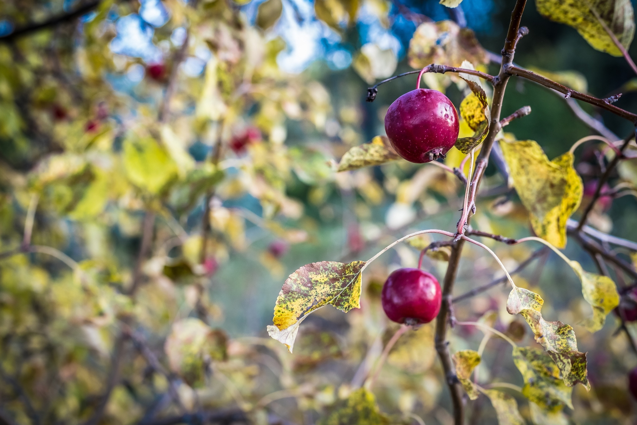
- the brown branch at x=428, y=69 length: 50 mm
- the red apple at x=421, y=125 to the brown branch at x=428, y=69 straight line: 22 mm
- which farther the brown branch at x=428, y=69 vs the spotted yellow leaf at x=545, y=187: The spotted yellow leaf
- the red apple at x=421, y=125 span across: 30 mm
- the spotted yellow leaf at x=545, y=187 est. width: 31 mm
